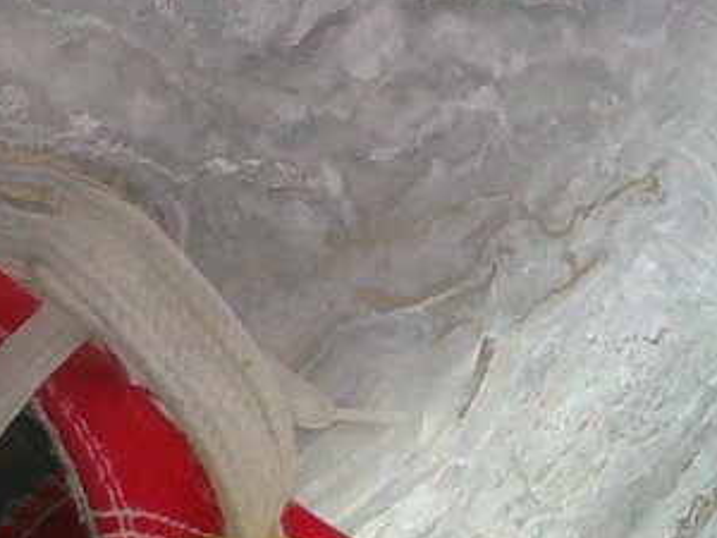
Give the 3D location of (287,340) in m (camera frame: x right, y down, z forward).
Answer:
(-0.016, 0.016, 0.213)

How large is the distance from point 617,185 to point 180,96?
16.2 centimetres

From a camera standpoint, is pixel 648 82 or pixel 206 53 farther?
pixel 648 82

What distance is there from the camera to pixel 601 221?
299mm

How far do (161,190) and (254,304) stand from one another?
35mm

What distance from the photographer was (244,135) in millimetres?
204

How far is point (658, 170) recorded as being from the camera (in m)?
0.320

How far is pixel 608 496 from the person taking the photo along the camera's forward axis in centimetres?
30.2

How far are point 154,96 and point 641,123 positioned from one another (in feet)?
0.596

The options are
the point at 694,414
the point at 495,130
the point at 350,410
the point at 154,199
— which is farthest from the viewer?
the point at 694,414

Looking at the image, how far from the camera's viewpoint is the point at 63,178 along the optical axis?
0.173 metres

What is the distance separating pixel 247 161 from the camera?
0.672 feet

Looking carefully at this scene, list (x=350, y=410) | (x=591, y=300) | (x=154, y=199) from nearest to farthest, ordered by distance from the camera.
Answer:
(x=154, y=199) < (x=350, y=410) < (x=591, y=300)

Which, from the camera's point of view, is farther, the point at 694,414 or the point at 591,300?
the point at 694,414

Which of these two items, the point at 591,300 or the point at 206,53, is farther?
the point at 591,300

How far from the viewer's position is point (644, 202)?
1.033 feet

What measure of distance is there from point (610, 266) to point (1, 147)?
19.8 cm

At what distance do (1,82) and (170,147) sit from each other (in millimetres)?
39

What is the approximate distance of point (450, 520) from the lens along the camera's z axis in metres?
0.252

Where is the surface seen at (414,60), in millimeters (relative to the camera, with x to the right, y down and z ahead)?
(14, -53, 241)

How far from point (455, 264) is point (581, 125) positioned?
0.070 meters

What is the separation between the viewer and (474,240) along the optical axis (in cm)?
25.8

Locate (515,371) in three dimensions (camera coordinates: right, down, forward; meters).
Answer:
(0.042, 0.028, 0.270)
